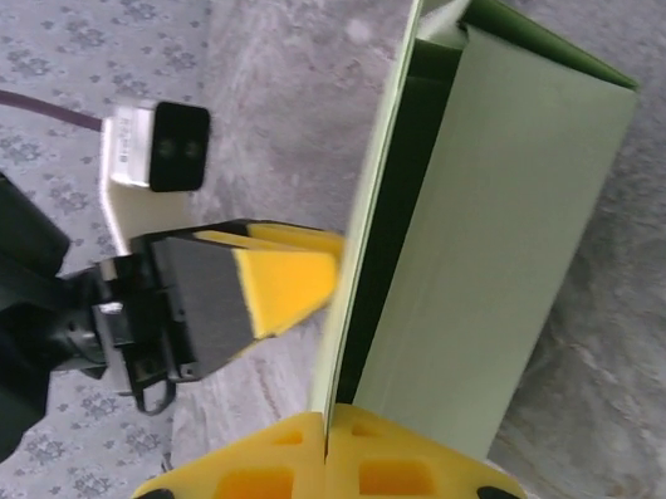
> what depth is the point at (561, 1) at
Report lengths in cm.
approx. 17.1 cm
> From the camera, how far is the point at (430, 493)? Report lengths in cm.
approx. 6.9 cm
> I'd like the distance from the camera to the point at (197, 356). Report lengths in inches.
approx. 7.9 in
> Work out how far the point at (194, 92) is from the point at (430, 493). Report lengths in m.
approx. 0.765 m
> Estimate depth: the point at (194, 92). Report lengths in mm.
approx. 746 mm
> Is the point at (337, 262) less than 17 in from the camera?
yes
